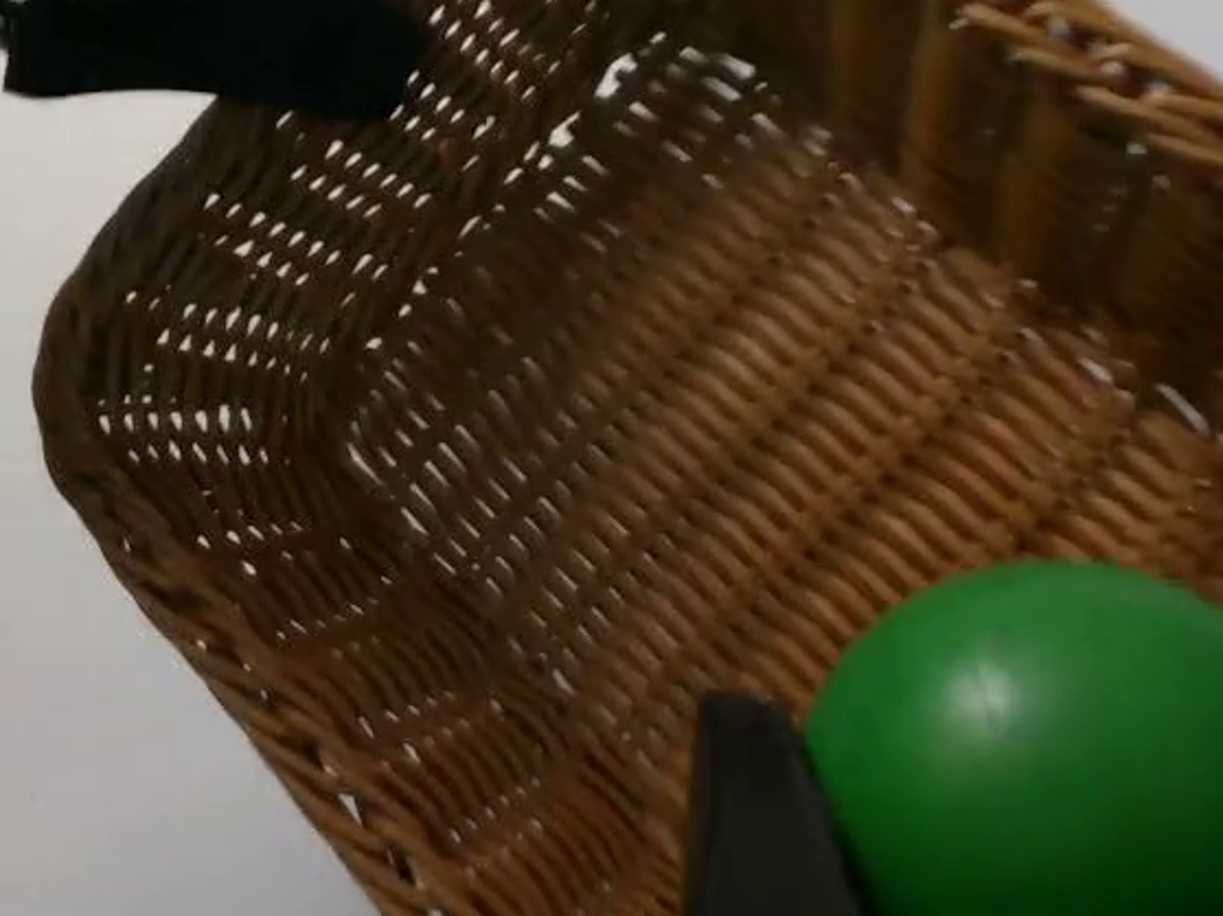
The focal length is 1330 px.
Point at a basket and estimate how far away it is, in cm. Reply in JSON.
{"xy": [757, 290], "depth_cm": 34.0}
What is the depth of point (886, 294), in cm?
33.0
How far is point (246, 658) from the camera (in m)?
0.271
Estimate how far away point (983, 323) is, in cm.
32.1
